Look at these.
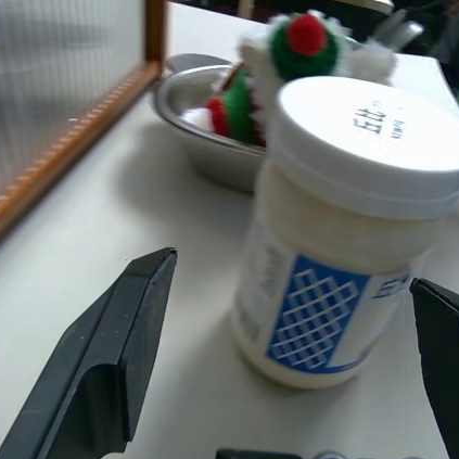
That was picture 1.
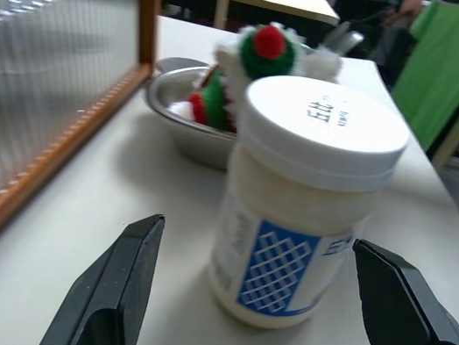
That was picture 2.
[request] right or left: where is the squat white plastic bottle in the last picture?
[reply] Right
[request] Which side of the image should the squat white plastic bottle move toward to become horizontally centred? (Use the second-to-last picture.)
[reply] Left
